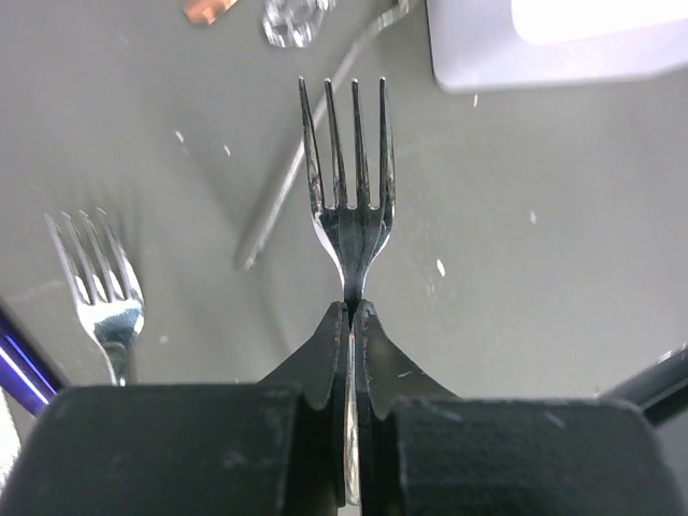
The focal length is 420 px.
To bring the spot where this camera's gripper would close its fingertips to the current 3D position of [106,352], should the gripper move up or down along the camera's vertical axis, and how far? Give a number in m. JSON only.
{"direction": "down", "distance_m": 0.023}

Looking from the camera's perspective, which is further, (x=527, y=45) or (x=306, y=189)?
(x=306, y=189)

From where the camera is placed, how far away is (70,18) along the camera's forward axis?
172mm

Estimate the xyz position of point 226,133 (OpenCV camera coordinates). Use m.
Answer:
(-0.057, -0.057, 0.192)

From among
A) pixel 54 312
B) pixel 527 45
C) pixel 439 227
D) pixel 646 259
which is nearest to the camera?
pixel 527 45

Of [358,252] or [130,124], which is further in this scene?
[130,124]

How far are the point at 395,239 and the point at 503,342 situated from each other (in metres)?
0.090

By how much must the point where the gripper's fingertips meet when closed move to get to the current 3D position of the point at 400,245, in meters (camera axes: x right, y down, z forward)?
(0.025, -0.026, 0.069)

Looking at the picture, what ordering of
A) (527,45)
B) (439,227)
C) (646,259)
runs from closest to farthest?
(527,45) < (439,227) < (646,259)

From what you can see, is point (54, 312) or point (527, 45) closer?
point (527, 45)

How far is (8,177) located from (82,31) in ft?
0.224

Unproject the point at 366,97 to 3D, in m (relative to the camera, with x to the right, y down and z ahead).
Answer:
(0.008, -0.079, 0.206)

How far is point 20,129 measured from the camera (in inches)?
6.77

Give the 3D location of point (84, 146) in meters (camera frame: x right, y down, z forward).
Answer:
(-0.114, -0.048, 0.178)

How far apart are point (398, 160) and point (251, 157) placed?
73 mm

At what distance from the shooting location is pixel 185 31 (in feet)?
0.602

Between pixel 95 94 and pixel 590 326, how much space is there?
0.948ft

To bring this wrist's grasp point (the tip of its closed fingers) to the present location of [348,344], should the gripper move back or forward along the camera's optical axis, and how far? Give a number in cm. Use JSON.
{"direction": "back", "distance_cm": 4.4}

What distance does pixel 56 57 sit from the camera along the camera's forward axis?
0.172 metres

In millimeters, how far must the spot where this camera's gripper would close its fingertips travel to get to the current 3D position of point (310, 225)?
70

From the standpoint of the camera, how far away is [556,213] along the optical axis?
23.9cm

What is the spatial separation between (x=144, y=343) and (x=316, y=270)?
0.086 metres

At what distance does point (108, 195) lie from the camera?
0.182 metres

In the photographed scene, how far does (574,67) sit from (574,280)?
0.117m

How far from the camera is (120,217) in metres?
0.185

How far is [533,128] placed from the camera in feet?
0.757

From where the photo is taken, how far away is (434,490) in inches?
1.15
